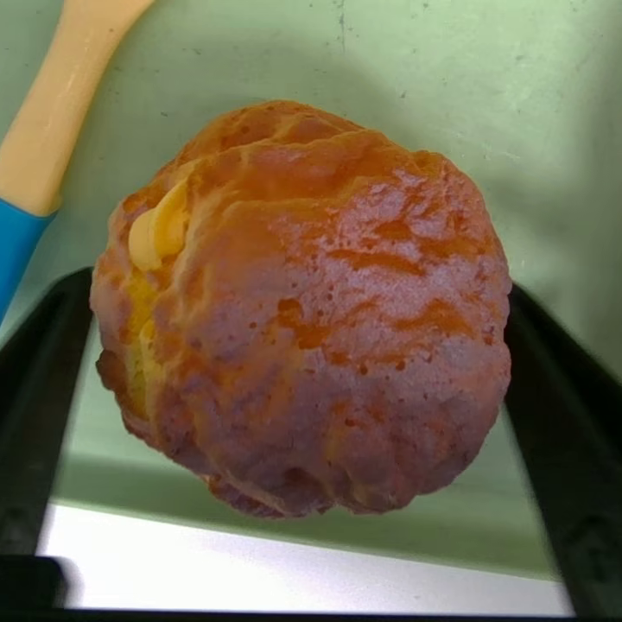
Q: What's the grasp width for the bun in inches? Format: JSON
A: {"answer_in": 2.4}
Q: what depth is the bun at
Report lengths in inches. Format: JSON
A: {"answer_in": 2.6}
